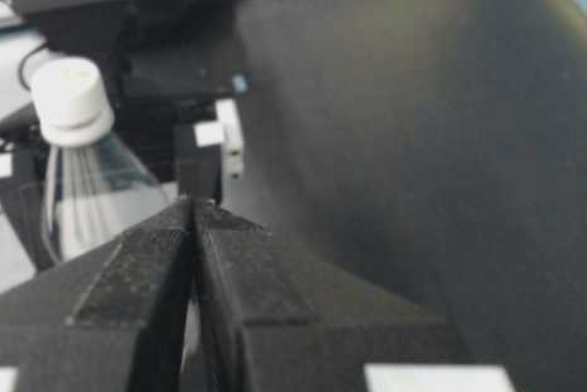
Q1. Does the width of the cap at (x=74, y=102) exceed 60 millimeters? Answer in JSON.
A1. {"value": false}

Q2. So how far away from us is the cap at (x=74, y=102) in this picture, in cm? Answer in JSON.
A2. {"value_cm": 35.5}

